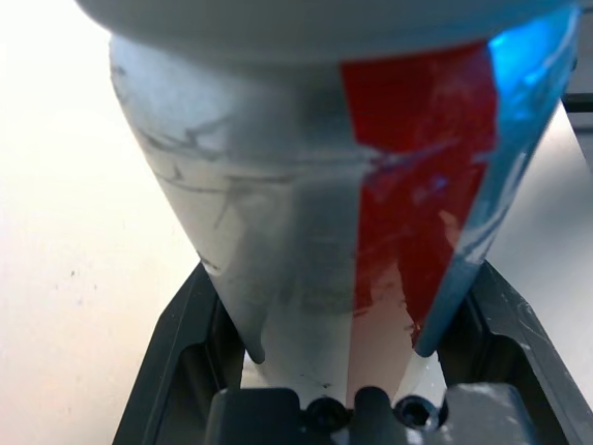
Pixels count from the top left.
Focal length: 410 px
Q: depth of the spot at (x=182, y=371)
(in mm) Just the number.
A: 78
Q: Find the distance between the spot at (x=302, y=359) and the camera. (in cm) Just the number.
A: 8.6
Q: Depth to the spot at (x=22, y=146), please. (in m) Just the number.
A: 0.328
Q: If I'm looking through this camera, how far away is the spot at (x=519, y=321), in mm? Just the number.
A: 81
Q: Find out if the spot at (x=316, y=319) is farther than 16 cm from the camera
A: no
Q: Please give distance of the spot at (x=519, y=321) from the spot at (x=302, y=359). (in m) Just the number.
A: 0.045
